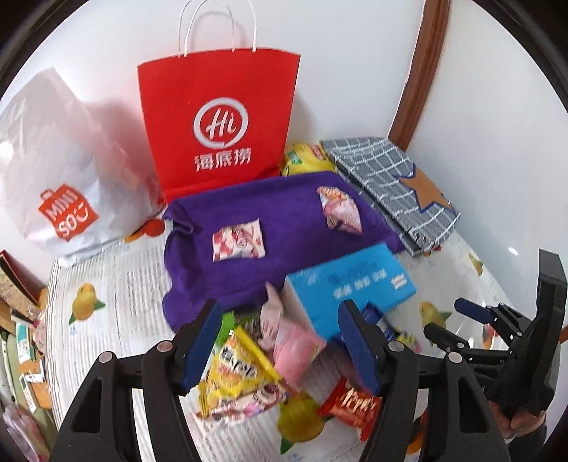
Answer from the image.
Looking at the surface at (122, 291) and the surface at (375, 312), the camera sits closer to the surface at (375, 312).
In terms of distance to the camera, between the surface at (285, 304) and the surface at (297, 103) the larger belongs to the surface at (297, 103).
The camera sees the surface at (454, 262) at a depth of 13.9 inches.
